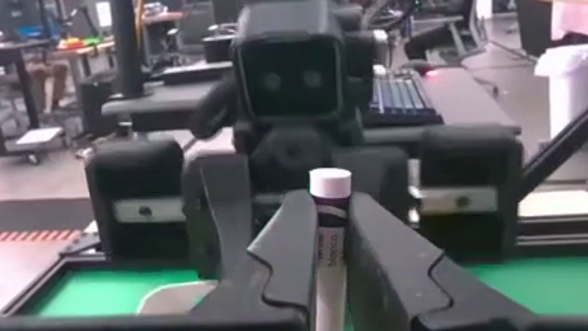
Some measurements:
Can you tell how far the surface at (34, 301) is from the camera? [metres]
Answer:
about 0.579 m
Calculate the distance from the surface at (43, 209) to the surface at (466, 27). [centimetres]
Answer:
about 317.2 cm
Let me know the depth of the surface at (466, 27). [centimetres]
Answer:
about 357.7 cm
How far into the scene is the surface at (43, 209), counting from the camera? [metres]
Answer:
about 3.056 m
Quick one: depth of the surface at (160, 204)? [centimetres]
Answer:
about 22.3 cm
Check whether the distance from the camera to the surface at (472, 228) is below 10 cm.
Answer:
nope
